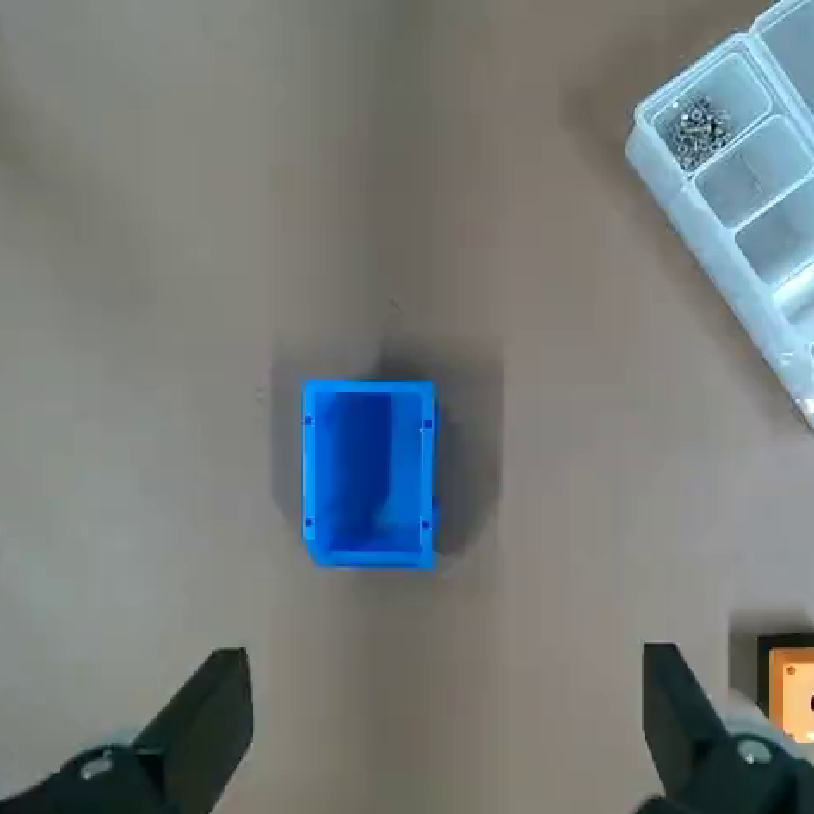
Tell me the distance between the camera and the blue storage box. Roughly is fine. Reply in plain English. 65cm.
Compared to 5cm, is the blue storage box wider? yes
